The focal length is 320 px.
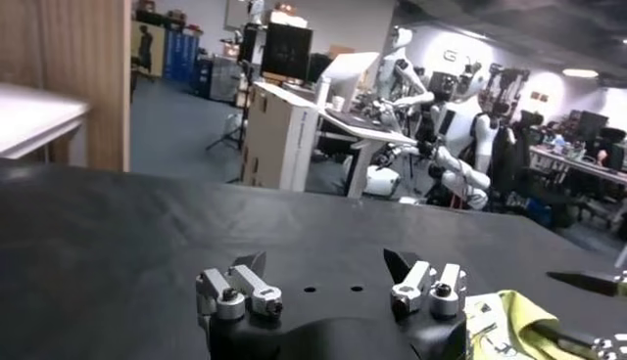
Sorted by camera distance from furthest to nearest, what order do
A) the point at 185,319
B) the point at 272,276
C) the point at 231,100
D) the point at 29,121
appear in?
the point at 231,100 → the point at 29,121 → the point at 272,276 → the point at 185,319

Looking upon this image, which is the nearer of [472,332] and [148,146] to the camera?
[472,332]

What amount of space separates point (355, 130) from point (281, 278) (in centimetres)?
116.6

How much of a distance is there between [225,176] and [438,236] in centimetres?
238.6

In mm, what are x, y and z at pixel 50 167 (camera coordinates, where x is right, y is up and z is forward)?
(-411, 21, 497)

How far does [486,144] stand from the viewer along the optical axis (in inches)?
75.96

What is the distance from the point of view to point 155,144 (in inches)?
121.70

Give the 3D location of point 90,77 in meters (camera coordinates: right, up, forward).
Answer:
(-0.682, 0.317, 0.974)

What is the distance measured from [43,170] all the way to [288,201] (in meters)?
0.38

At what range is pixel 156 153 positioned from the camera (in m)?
2.91

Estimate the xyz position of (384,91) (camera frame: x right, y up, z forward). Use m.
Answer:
(0.653, 0.832, 2.974)

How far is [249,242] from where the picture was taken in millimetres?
439

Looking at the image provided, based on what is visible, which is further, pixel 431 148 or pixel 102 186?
pixel 431 148

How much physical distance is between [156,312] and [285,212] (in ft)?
0.91

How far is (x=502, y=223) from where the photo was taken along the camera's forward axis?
2.469 ft

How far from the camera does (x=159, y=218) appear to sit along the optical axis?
0.44 meters

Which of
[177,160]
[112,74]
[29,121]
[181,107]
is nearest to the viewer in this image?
[29,121]

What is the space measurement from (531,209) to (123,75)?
3.69m

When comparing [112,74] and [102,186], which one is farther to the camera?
[112,74]

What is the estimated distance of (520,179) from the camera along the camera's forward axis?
9.948ft

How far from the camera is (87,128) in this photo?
100.9 centimetres

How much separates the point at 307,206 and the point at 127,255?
0.999 ft

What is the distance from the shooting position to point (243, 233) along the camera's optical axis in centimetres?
45.6
